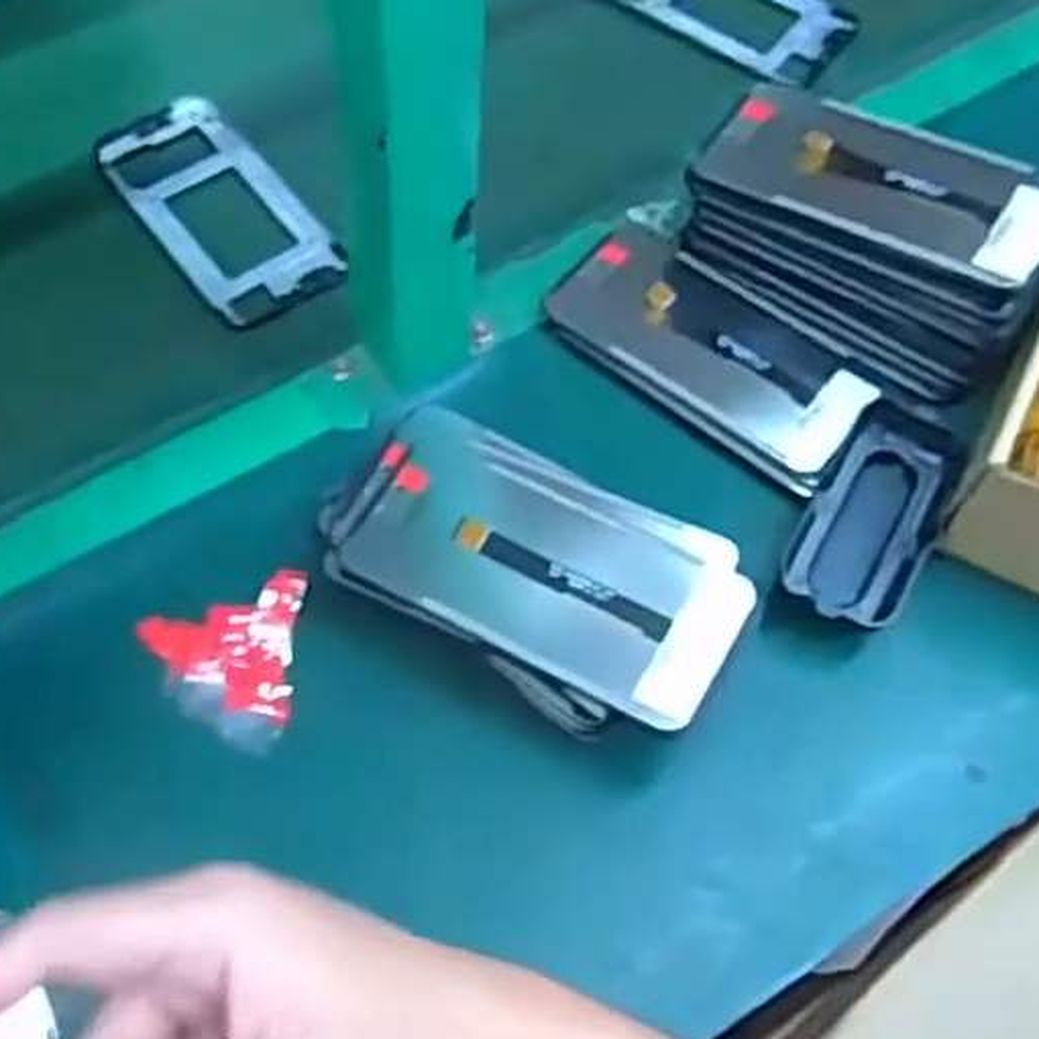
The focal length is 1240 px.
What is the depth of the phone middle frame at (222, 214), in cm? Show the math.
Edge pixels: (142, 118), (296, 306)
True size ≈ 13.1 cm
Apparent size = √((296 - 142)² + (306 - 118)²) = 243 px
Depth = focal length × true size / apparent size = 1240 × 13.1 / 243 = 66.8 cm
